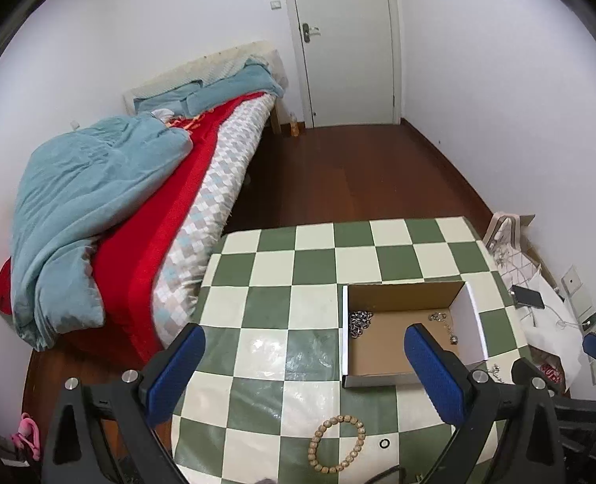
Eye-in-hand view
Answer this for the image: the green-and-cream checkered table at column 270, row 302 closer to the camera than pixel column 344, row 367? No
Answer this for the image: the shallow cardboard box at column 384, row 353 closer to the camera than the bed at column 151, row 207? Yes
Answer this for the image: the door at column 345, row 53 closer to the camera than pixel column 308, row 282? No
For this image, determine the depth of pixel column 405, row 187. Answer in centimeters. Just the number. 131.0
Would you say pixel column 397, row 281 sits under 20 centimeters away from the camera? No
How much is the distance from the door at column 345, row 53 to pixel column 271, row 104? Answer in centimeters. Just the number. 87.7
